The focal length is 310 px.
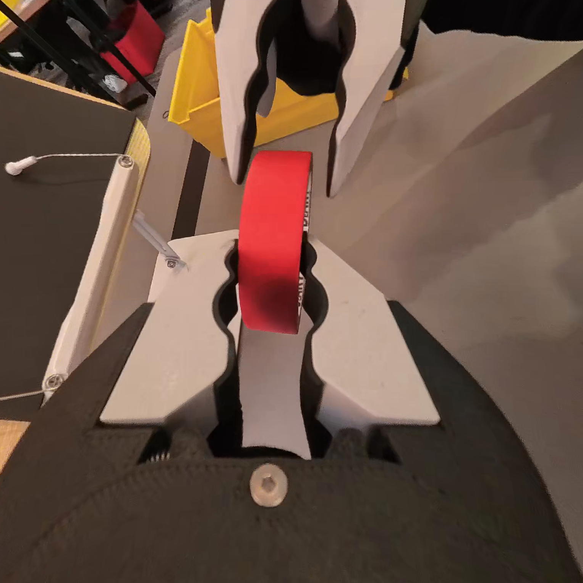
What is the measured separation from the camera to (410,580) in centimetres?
4.4

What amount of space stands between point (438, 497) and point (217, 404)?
4.5cm

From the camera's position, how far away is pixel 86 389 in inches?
2.63

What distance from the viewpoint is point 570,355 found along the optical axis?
249mm

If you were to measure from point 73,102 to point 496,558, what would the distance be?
39.4cm

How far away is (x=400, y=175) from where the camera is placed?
1.129 feet

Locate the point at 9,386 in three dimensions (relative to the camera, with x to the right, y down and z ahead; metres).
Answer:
(-0.204, 0.068, 0.213)

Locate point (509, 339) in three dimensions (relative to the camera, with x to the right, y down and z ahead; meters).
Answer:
(0.176, 0.038, 0.266)

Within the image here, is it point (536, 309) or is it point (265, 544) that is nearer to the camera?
point (265, 544)

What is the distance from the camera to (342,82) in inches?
4.93

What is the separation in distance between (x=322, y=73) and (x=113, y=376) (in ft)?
0.666

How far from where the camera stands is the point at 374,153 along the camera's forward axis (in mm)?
365

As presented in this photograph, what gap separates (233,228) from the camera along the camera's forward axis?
42.4 centimetres

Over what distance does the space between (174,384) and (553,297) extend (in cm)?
30.5

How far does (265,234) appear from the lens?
119 mm

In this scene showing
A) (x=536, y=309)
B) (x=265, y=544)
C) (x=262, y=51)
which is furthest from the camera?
(x=536, y=309)

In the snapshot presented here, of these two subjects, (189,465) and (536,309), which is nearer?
(189,465)

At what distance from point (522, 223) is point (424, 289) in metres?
0.100

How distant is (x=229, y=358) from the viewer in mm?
76

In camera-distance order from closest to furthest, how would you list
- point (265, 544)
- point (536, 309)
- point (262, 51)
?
point (265, 544)
point (262, 51)
point (536, 309)

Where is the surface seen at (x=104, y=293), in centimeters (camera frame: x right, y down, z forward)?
(-15.6, 0.1, 24.7)

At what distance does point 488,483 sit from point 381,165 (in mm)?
357
